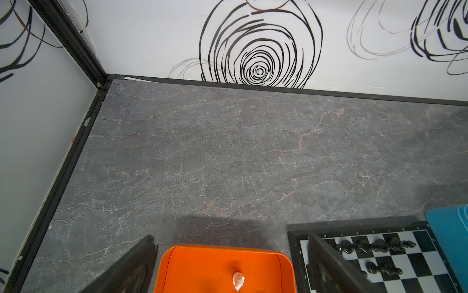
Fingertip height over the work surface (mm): 214
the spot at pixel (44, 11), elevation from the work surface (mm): 129
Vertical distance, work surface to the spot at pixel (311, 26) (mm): 130
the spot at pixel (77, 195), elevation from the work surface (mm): 0
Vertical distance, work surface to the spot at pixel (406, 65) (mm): 75
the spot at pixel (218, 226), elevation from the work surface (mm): 0
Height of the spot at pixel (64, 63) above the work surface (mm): 50
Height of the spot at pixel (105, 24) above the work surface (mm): 90
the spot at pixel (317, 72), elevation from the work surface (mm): 30
